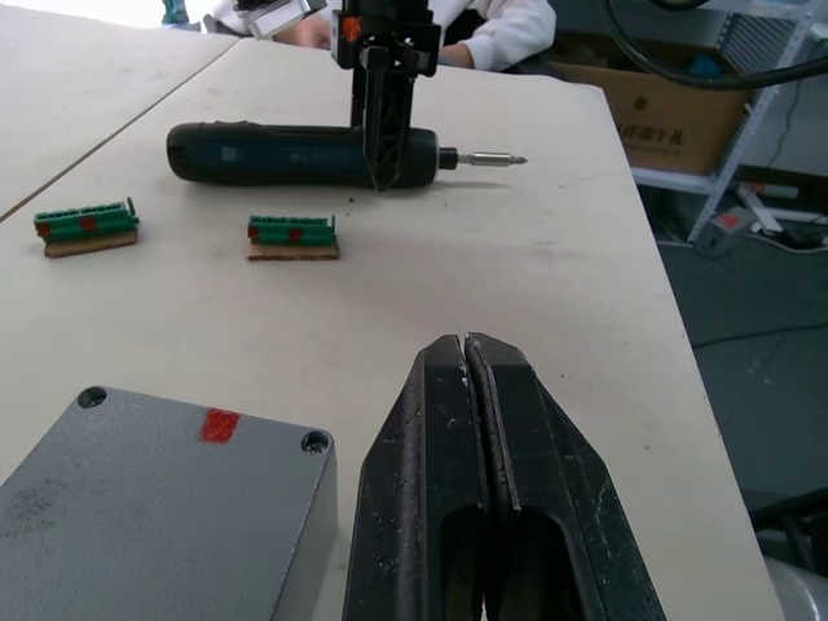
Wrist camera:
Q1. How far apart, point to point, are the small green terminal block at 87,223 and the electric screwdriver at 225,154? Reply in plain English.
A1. roughly 92 millimeters

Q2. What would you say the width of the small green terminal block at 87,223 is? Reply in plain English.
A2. Approximately 18 millimeters.

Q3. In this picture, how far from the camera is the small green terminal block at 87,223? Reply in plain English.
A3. It's 275 millimeters away.

